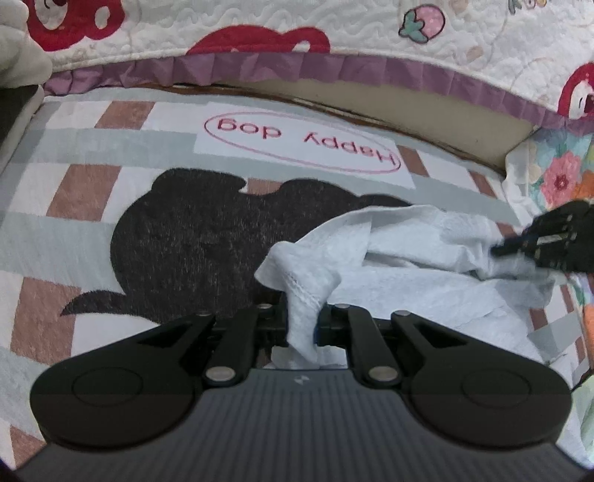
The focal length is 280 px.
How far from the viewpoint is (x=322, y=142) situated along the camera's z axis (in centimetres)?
35.6

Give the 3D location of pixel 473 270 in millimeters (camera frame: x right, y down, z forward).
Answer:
(182, 32, 255)

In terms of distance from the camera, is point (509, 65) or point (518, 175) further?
point (518, 175)

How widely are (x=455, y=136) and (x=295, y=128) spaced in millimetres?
291

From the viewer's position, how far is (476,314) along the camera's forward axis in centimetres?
22.7

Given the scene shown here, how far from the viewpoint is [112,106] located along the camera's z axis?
0.28 meters

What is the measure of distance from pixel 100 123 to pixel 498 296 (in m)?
0.51

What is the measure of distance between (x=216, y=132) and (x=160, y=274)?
19.2 centimetres

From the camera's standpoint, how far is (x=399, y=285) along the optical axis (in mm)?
210

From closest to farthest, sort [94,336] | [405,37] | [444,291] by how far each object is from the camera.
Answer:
[94,336], [444,291], [405,37]

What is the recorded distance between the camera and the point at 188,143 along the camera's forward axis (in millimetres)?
283

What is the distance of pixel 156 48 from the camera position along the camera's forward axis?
0.29m

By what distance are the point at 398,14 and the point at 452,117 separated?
19.7 centimetres

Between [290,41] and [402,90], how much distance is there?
7.15 inches

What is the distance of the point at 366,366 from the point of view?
0.218 ft

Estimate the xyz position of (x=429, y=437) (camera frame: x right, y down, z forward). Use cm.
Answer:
(2.5, 3.9, 4.1)

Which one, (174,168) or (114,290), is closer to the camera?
(114,290)

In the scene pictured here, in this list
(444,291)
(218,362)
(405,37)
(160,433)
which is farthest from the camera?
(405,37)

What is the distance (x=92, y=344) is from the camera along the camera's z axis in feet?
0.48

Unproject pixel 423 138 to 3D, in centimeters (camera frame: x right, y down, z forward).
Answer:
(21.3, -17.7, 43.3)

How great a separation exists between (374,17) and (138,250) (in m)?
0.39

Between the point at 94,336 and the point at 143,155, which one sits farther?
the point at 143,155

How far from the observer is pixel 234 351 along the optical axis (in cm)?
7.4
